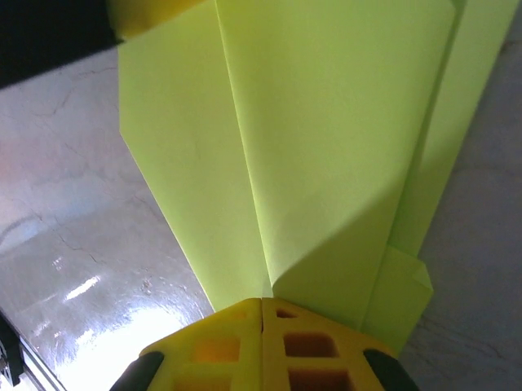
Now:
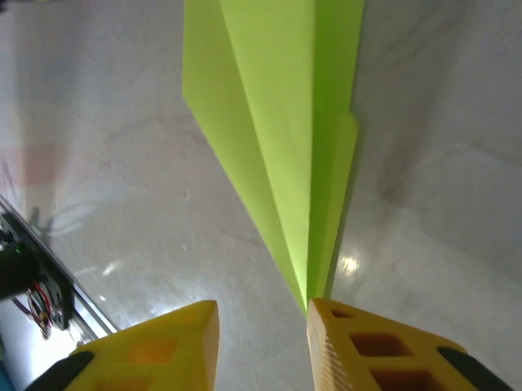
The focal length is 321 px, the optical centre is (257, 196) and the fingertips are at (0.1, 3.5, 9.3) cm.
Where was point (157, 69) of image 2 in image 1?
[88, 98]
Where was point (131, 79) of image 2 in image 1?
[54, 107]
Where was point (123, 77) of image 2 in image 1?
[42, 103]
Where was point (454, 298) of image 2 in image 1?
out of view
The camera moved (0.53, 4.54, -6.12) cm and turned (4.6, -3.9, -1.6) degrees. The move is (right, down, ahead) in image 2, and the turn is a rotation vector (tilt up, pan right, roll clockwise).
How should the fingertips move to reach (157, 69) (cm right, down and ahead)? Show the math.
Match in image 1: (88, 98)
Lens distortion: small
With the camera's turn undone = (88, 98) rotated by (-4.6, 3.9, 1.6) degrees = (120, 124)
Shift in y = 124 − 69 = 55 px
Pixels from centre = 124 − 196 = -72 px
Depth = (focal length × move down − pixels from centre × move ahead) / shift = (321 × 4.54 − (-72) × (-6.12)) / 55 = (1457.34 − 440.64) / 55 = 1016.7 / 55 = 18.5 cm
Right of the camera = (x − centre x) × depth / focal length = (157 − 257) × 18.5 / 321 = -5.8 cm
Down from the camera = (y − centre y) × depth / focal length = (69 − 196) × 18.5 / 321 = -7.3 cm
From the fingertips = (right, down, depth) − fingertips = (-5.8, -7.3, 18.5) − (0.1, 3.5, 9.3) = (-5.9, -10.8, 9.2) cm
Between the fingers? no
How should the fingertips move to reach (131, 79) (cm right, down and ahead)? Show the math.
Match in image 1: (54, 107)
Lens distortion: small
With the camera's turn undone = (54, 107) rotated by (-4.6, 3.9, 1.6) degrees = (89, 132)
Shift in y = 132 − 79 = 53 px
Pixels from centre = 132 − 196 = -64 px
Depth = (focal length × move down − pixels from centre × move ahead) / shift = (321 × 4.54 − (-64) × (-6.12)) / 53 = (1457.34 − 391.68) / 53 = 1065.66 / 53 = 20.1 cm
Right of the camera = (x − centre x) × depth / focal length = (131 − 257) × 20.1 / 321 = -7.9 cm
Down from the camera = (y − centre y) × depth / focal length = (79 − 196) × 20.1 / 321 = -7.3 cm
From the fingertips = (right, down, depth) − fingertips = (-7.9, -7.3, 20.1) − (0.1, 3.5, 9.3) = (-8.0, -10.8, 10.8) cm
Between the fingers? no
